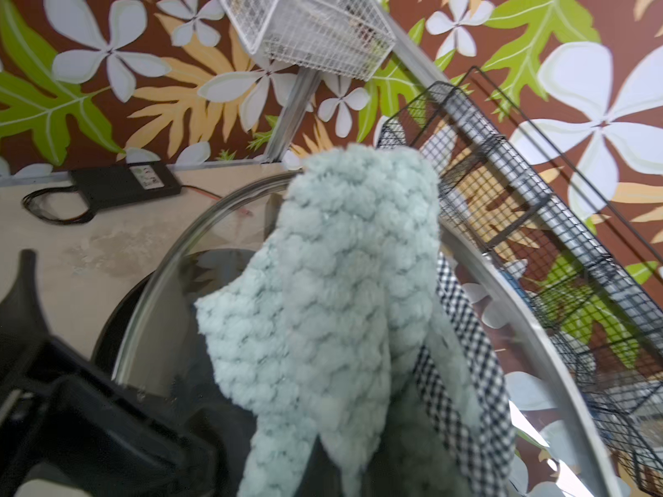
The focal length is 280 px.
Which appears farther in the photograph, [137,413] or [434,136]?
[434,136]

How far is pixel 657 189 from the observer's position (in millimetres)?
345

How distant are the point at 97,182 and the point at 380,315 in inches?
21.89

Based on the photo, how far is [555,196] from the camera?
39.9cm

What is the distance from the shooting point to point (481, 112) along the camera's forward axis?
426 mm

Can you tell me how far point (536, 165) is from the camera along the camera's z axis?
426 millimetres

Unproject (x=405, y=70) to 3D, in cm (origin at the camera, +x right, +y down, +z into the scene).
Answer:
(14.2, -31.7, 52.4)

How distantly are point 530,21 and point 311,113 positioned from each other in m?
0.458

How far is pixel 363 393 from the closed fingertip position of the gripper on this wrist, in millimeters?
35

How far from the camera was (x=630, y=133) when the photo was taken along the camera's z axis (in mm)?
349

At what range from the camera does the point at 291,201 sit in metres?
0.070

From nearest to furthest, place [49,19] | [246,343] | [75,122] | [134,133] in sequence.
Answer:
[246,343] → [49,19] → [75,122] → [134,133]

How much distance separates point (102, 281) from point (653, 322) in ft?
2.530

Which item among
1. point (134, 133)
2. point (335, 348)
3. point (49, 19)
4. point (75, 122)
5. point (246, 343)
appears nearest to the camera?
point (335, 348)

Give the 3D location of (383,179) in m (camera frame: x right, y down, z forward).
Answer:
(0.014, -0.016, 0.071)

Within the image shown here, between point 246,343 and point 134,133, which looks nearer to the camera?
point 246,343

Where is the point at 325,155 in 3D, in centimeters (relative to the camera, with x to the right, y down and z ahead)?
(-0.1, -2.2, 7.1)

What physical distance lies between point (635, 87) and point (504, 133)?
0.152 metres

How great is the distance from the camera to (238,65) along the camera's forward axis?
544 mm

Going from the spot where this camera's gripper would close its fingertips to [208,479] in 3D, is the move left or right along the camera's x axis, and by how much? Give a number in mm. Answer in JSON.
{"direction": "left", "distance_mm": 41}

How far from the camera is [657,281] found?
36.8cm

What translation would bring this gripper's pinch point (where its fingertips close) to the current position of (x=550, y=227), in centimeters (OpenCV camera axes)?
(33.2, -8.0, 31.5)

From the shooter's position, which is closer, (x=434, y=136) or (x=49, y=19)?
(x=49, y=19)

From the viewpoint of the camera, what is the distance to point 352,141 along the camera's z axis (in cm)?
64.4

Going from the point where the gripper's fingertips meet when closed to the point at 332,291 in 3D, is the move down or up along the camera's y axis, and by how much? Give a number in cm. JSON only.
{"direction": "up", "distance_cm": 4.1}

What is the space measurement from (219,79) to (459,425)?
63.3cm

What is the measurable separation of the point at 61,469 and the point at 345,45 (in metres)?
0.501
